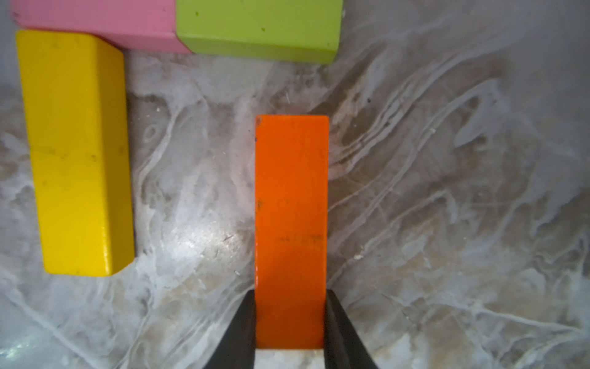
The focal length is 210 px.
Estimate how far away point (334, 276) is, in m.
0.105
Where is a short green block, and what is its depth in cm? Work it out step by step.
Position in the image: (281, 29)
Edge pixels: (176, 31), (339, 31)
Apparent size = 339 - 176 = 163 px
True size ≈ 5.9 cm
Depth = focal length × true size / apparent size = 210 × 5.9 / 163 = 7.6 cm
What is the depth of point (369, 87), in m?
0.091
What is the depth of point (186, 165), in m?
0.097
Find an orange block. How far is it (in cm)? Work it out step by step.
Position in the image: (292, 137)
Edge pixels: (255, 231), (326, 232)
Apparent size = √((326 - 255)² + (232 - 231)²) = 71 px
True size ≈ 2.8 cm
Depth = focal length × true size / apparent size = 210 × 2.8 / 71 = 8.3 cm
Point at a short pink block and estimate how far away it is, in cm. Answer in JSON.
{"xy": [136, 25], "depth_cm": 7.5}
